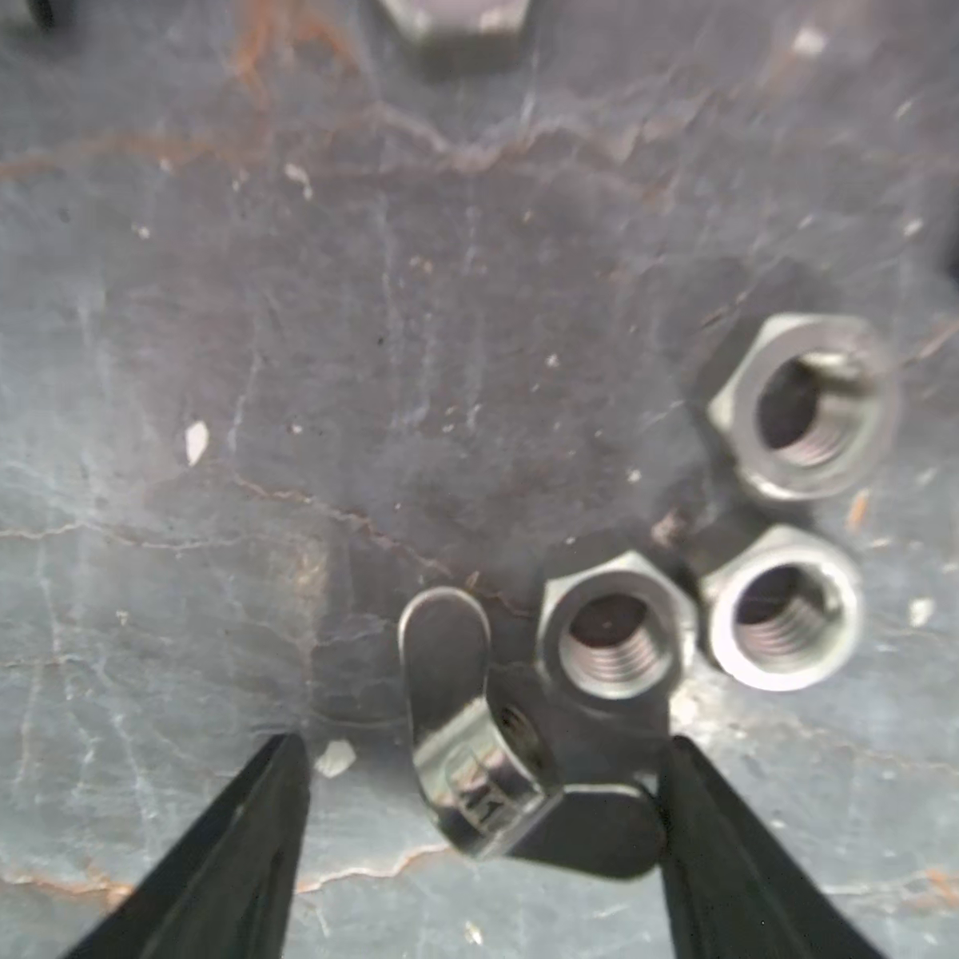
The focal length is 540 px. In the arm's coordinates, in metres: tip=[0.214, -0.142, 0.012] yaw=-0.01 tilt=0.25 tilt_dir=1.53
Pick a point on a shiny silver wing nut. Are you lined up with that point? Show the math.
Shiny silver wing nut: pixel (477, 773)
Where the gripper would land: (471, 769)
Gap right in the picture ~ 0.000 m
Gap up in the picture ~ 0.006 m
Picture right, in the arm's axes = (cos(yaw), sin(yaw)) = (cos(-0.01), sin(-0.01)) = (1.000, -0.010)
Picture up, in the arm's axes = (-sin(yaw), cos(yaw)) = (0.010, 1.000)
Move = gap right * picture right + gap up * picture up = 0.000 * (1.000, -0.010) + 0.006 * (0.010, 1.000) = (0.000, 0.006) m
New position = tip + move = (0.214, -0.142) + (0.000, 0.006) = (0.214, -0.136) m
Length of the move = sqrt(0.000**2 + 0.006**2) = 0.006 m
Lined up (within 0.02 m)? 0.006 < 0.02, so yes
